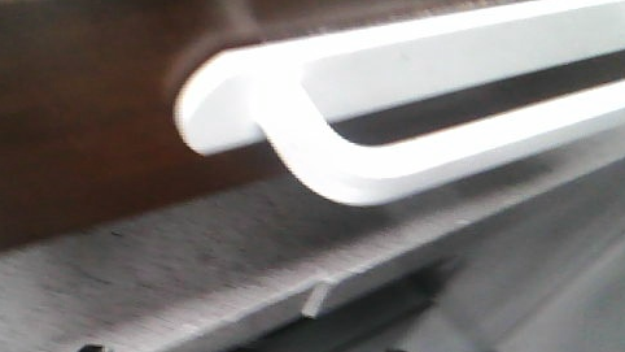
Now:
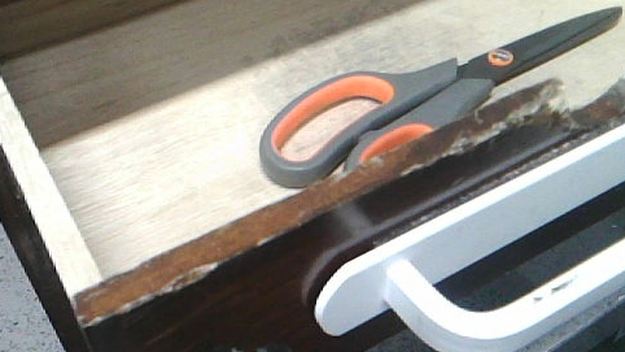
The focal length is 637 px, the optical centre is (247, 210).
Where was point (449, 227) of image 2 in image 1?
[347, 51]
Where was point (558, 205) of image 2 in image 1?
[454, 73]
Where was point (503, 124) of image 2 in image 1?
out of view
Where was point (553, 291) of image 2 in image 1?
[434, 141]
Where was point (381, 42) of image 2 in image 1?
out of view
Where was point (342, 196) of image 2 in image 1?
out of view
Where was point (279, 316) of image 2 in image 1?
[135, 101]
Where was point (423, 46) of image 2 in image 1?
out of view
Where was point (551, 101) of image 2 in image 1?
out of view
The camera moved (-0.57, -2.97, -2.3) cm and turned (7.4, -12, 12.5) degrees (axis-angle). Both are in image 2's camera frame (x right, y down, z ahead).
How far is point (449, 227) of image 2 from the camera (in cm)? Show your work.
Same point in image 1: (347, 51)
Lens distortion: small
Without the rotation = (347, 51) rotated by (-7.4, 12, -12.5) degrees = (455, 97)
Disparity in y = 97 - 227 = -130 px
Pixels from centre = 97 - 210 = -113 px
Depth = (focal length · move down - pixels from centre · move ahead) / disparity = (637 · (-2.97) - (-113) · (-2.3)) / (-130) = (-1891.89 - 259.9) / (-130) = -2151.79 / (-130) = 16.6 cm
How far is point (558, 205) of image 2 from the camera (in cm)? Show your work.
Same point in image 1: (454, 73)
Lens distortion: small
Without the rotation = (454, 73) rotated by (-7.4, 12, -12.5) degrees = (577, 89)
Disparity in y = 89 - 205 = -116 px
Pixels from centre = 89 - 210 = -121 px
Depth = (focal length · move down - pixels from centre · move ahead) / disparity = (637 · (-2.97) - (-121) · (-2.3)) / (-116) = (-1891.89 - 278.3) / (-116) = -2170.19 / (-116) = 18.7 cm
